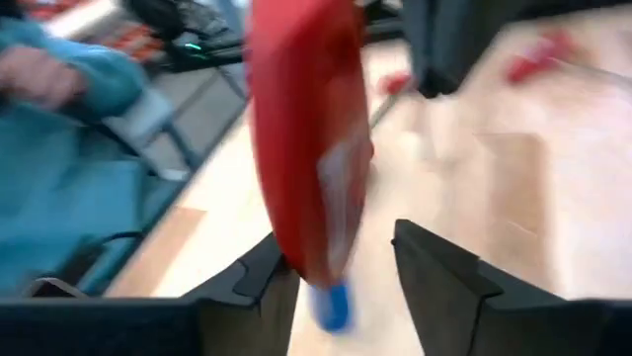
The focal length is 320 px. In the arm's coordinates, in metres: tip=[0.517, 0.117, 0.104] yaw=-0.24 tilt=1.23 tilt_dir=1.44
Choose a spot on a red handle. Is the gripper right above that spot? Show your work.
Red handle: pixel (307, 148)
Going straight down, the gripper lands at: (395, 347)
Gap right in the picture ≈ 0.003 m
Gap up in the picture ≈ -0.022 m, after correcting for the viewing angle (in raw pixels, the point is above the landing spot)
Picture right, in the arm's axes = (cos(yaw), sin(yaw)) = (cos(-0.24), sin(-0.24)) = (0.971, -0.238)
Picture up, in the arm's axes = (-sin(yaw), cos(yaw)) = (0.238, 0.971)
Move = gap right × picture right + gap up × picture up = 0.003 × (0.971, -0.238) + (-0.022) × (0.238, 0.971) = (-0.002, -0.022) m
Goal = tip + move = (0.517, 0.117) + (-0.002, -0.022) = (0.515, 0.095) m
Distance to move = √((-0.002)² + (-0.022)²) = 0.022 m
Lined up (within 0.02 m)? 0.022 ≥ 0.02, so no
